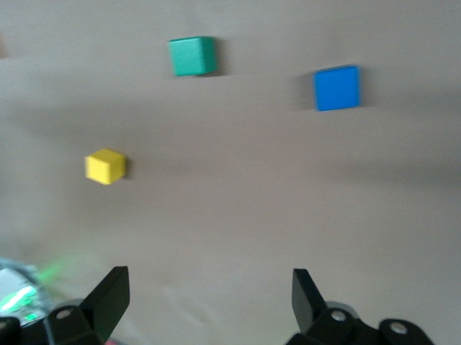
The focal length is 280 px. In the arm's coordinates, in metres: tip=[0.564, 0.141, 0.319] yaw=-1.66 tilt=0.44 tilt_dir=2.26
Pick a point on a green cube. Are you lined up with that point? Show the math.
Green cube: pixel (192, 54)
Where the gripper would land: (287, 133)
Offset right in the picture ≈ -0.131 m
Offset up in the picture ≈ 0.117 m
Picture right, in the arm's axes = (cos(yaw), sin(yaw)) = (cos(-1.66), sin(-1.66)) = (-0.089, -0.996)
Picture up, in the arm's axes = (-sin(yaw), cos(yaw)) = (0.996, -0.089)
Move = offset right × picture right + offset up × picture up = -0.131 × (-0.089, -0.996) + 0.117 × (0.996, -0.089) = (0.128, 0.120) m
New position = tip + move = (0.564, 0.141) + (0.128, 0.120) = (0.692, 0.261) m
Distance to move = √(0.128² + 0.120²) = 0.175 m
Lined up (within 0.02 m)? 0.175 ≥ 0.02, so no
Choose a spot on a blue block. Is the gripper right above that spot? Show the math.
Blue block: pixel (336, 85)
Where the gripper would land: (287, 133)
Offset right in the picture ≈ 0.063 m
Offset up in the picture ≈ 0.079 m
Picture right, in the arm's axes = (cos(yaw), sin(yaw)) = (cos(-1.66), sin(-1.66)) = (-0.089, -0.996)
Picture up, in the arm's axes = (-sin(yaw), cos(yaw)) = (0.996, -0.089)
Move = offset right × picture right + offset up × picture up = 0.063 × (-0.089, -0.996) + 0.079 × (0.996, -0.089) = (0.073, -0.070) m
New position = tip + move = (0.564, 0.141) + (0.073, -0.070) = (0.637, 0.071) m
Distance to move = √(0.073² + (-0.070)²) = 0.101 m
Lined up (within 0.02 m)? 0.101 ≥ 0.02, so no
